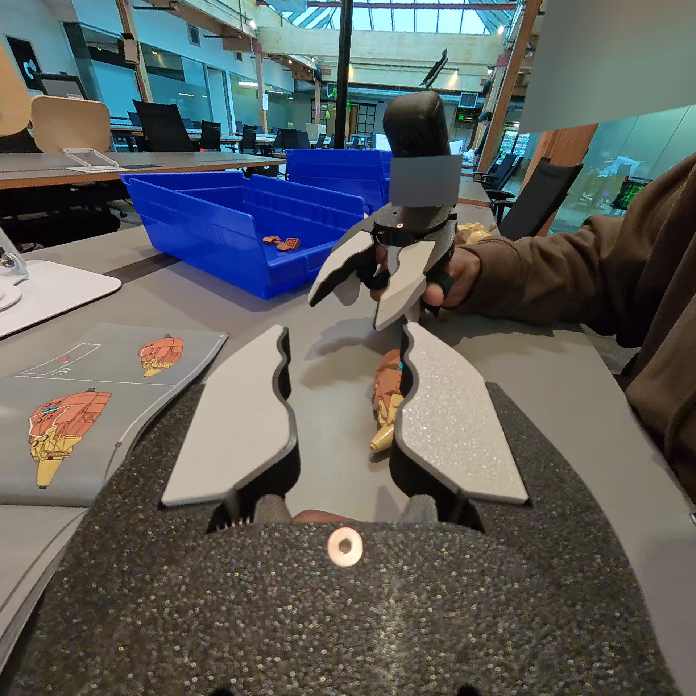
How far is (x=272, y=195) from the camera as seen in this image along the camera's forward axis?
0.529 metres

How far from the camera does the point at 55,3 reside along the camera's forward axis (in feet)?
15.086

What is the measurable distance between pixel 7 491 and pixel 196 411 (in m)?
0.157

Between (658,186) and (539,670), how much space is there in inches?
18.42

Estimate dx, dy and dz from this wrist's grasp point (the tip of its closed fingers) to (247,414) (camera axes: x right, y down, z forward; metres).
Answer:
(-0.027, 0.028, -0.064)

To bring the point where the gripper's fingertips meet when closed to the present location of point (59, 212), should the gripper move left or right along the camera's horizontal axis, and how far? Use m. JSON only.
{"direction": "left", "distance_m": 1.620}

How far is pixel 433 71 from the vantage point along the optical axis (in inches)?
124.50

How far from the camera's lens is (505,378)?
0.284 metres

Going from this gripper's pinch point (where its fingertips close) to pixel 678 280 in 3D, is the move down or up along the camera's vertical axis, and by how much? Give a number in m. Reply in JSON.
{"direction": "up", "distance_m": 0.050}

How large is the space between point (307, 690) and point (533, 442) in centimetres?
6.5

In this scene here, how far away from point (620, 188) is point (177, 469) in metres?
5.362

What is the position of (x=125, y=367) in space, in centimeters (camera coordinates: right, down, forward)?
(-18.1, 1.6, 23.7)

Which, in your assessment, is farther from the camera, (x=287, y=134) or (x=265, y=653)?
(x=287, y=134)

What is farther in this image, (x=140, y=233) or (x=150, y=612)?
(x=140, y=233)

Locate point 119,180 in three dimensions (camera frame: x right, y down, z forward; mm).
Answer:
(-1261, -924, 1613)

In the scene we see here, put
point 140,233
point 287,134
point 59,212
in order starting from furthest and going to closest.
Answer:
1. point 287,134
2. point 59,212
3. point 140,233

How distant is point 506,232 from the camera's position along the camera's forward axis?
108.3 centimetres

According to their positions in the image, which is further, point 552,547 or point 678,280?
point 678,280

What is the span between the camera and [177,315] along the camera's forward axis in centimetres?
32.3

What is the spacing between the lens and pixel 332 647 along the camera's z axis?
0.040m

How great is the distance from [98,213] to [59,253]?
1.879 metres

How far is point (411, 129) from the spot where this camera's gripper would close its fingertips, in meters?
0.179

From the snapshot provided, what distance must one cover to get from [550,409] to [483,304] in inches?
5.82

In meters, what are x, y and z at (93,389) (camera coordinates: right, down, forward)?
(-0.176, 0.028, 0.201)

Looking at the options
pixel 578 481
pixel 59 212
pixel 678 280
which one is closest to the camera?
pixel 578 481

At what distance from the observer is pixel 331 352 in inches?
11.53

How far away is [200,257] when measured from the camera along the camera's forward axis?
40.3 cm
